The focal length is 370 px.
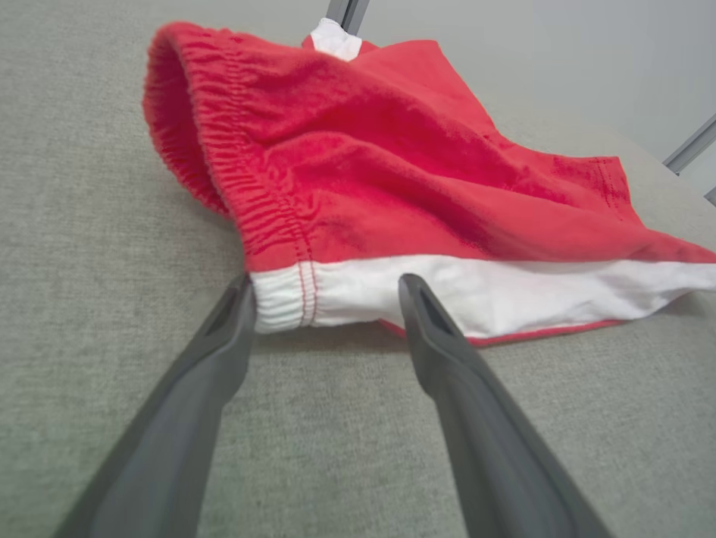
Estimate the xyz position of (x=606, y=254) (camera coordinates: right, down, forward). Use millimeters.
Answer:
(122, -7, 184)

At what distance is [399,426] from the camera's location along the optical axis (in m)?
0.12

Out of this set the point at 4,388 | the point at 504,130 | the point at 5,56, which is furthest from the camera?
the point at 504,130

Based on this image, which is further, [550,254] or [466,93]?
[466,93]

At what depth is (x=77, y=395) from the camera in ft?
0.31

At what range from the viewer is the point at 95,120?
15.1 cm

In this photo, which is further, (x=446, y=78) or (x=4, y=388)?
(x=446, y=78)

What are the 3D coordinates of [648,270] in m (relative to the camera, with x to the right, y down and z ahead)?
(0.154, 0.001, 0.198)

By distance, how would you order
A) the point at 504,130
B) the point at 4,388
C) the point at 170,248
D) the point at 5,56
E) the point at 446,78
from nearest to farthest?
the point at 4,388, the point at 170,248, the point at 5,56, the point at 446,78, the point at 504,130

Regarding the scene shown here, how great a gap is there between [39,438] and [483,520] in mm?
103

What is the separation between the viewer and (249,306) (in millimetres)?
94

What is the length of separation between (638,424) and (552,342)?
50 mm

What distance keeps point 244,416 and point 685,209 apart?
48.2cm

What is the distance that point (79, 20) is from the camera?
0.20 metres

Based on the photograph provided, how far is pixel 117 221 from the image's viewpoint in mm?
126

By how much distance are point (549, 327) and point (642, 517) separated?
0.08m

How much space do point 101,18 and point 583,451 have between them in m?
0.34

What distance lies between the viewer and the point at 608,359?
183mm

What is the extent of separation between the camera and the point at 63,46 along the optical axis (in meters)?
0.18

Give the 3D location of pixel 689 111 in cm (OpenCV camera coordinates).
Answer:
(82.8, -39.3, 90.6)

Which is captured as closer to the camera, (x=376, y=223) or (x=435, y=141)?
(x=376, y=223)

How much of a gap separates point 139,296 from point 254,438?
0.06 m

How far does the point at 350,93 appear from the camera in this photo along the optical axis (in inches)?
5.04
